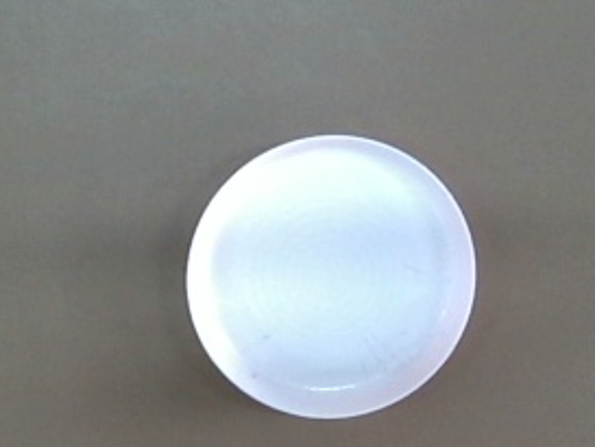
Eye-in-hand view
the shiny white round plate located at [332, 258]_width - 184 millimetres
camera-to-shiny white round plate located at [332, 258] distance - 552 millimetres
